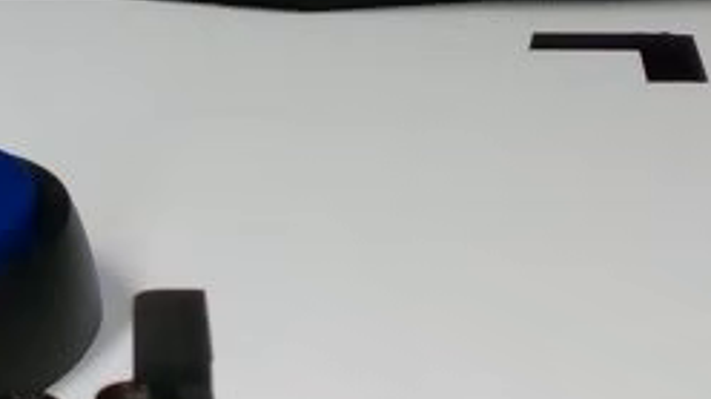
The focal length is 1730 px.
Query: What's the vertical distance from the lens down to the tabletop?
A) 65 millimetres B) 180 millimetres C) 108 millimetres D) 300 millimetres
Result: B
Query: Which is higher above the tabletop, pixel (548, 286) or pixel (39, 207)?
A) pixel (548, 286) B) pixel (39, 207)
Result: B
